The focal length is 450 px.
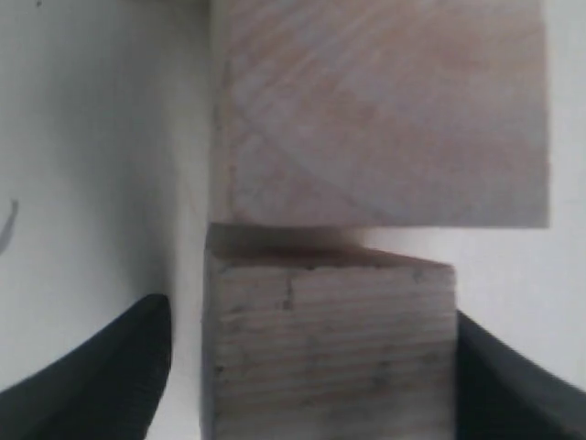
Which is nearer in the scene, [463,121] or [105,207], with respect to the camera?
[463,121]

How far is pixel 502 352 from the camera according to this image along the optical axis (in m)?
0.087

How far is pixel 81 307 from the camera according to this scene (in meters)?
0.132

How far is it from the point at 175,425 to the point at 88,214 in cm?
6.8

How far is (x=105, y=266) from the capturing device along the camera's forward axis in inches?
5.25

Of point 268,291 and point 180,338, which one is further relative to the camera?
point 180,338

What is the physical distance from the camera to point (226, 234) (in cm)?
13.8

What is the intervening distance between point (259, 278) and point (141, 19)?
0.096 metres

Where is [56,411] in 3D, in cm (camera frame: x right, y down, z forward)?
(-3.5, 3.1, 6.8)

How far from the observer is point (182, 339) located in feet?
0.453

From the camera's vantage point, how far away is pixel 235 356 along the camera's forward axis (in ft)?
0.266

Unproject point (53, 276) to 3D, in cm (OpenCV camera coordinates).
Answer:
(-6.8, 2.1, 13.0)

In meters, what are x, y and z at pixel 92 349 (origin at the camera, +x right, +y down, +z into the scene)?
(-0.039, 0.029, 0.089)

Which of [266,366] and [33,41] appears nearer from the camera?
[266,366]

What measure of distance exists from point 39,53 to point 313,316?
0.359 ft

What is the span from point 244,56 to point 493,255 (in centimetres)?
12.5

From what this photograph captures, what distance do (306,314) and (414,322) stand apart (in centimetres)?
2.2

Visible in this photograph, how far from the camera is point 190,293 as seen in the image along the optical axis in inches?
5.47

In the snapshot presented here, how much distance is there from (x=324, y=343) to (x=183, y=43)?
0.101 meters

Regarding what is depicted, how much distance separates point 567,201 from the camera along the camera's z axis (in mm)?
173

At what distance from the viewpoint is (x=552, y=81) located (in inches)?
6.79
